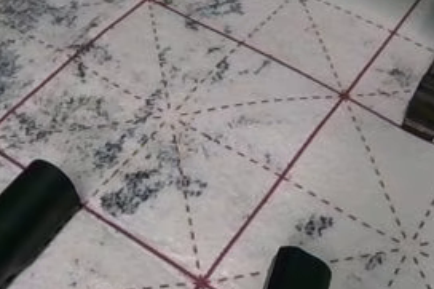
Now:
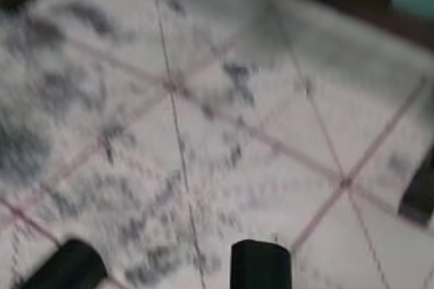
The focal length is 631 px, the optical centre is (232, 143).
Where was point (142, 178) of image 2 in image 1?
[118, 95]
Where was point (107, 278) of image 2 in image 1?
[81, 206]
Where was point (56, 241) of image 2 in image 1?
[23, 167]
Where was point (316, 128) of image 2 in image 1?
[311, 37]
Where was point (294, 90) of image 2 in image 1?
out of view
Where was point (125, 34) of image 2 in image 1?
out of view
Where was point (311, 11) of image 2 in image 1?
out of view
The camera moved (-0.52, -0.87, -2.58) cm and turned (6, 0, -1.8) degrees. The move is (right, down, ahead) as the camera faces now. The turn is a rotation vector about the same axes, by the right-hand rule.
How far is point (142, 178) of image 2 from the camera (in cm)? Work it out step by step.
Match in image 1: (118, 95)
Lens distortion: small
Without the rotation = (118, 95) rotated by (-6, 0, 1.8) degrees = (119, 158)
Disparity in x = 119 - 142 = -23 px
Pixels from centre = 119 - 232 = -113 px
Depth = (focal length * move right - pixels from centre * move ahead) / disparity = (631 * (-0.52) - (-113) * (-2.58)) / (-23) = (-328.12 - 291.54) / (-23) = -619.66 / (-23) = 26.9 cm
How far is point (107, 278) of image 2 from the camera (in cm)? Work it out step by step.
Match in image 1: (81, 206)
Lens distortion: small
Without the rotation = (81, 206) rotated by (-6, 0, 1.8) degrees = (76, 269)
Disparity in x = 76 - 107 = -31 px
Pixels from centre = 76 - 232 = -156 px
Depth = (focal length * move right - pixels from centre * move ahead) / disparity = (631 * (-0.52) - (-156) * (-2.58)) / (-31) = (-328.12 - 402.48) / (-31) = -730.6 / (-31) = 23.6 cm
